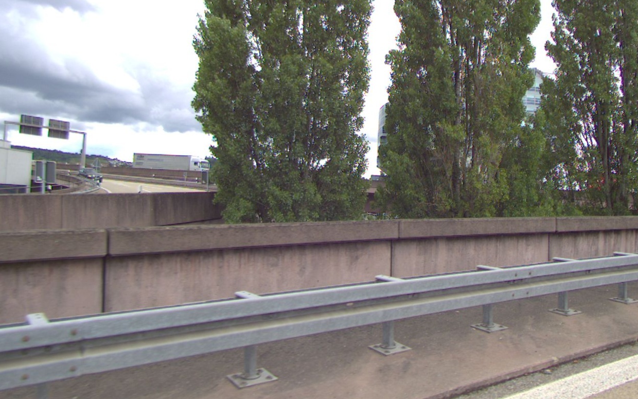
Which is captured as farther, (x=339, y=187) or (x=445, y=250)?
(x=339, y=187)

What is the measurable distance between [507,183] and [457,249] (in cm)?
1503

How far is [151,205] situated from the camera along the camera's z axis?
47.4 feet

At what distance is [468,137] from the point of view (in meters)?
20.1

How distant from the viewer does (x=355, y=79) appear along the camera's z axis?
15.8 meters

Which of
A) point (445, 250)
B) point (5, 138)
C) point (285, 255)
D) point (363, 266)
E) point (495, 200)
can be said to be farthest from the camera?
point (5, 138)

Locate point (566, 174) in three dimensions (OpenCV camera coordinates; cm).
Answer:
(1129, -108, 2265)

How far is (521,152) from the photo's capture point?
20328 millimetres

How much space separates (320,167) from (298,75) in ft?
9.31

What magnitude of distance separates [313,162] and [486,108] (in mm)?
7084

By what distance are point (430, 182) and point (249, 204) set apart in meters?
8.74

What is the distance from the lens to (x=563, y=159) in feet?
81.5

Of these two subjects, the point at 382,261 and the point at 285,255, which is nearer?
the point at 285,255

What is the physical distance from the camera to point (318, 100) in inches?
590

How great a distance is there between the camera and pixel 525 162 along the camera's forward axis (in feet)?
65.7

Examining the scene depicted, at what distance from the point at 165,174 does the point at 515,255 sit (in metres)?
67.5

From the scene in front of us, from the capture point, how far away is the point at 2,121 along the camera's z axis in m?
75.6

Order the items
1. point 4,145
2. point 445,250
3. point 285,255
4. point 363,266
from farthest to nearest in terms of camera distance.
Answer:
point 4,145 > point 445,250 > point 363,266 > point 285,255

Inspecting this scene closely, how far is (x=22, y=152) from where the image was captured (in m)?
61.7

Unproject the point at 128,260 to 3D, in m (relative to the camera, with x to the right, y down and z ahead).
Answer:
(-1.54, 0.48, 4.18)

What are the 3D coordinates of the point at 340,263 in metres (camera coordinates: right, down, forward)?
(0.23, 0.64, 5.32)

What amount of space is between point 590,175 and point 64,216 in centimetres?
2160

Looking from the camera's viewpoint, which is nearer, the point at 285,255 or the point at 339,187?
the point at 285,255
